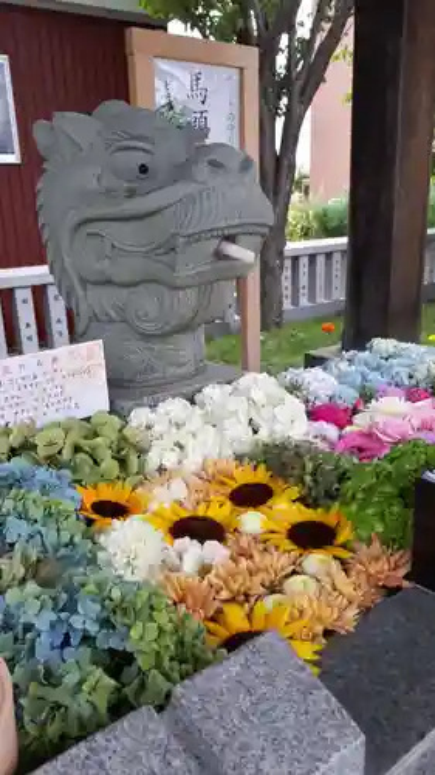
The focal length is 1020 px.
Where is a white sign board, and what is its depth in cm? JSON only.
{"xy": [200, 96], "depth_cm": 231.6}
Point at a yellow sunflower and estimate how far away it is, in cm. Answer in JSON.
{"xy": [256, 625], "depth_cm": 128.9}
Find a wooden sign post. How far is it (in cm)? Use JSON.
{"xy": [229, 124], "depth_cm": 241.1}
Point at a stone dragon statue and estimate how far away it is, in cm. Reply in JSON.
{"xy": [146, 237], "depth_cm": 169.2}
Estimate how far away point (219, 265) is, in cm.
171.0
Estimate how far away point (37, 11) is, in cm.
338.3
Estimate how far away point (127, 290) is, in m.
1.752
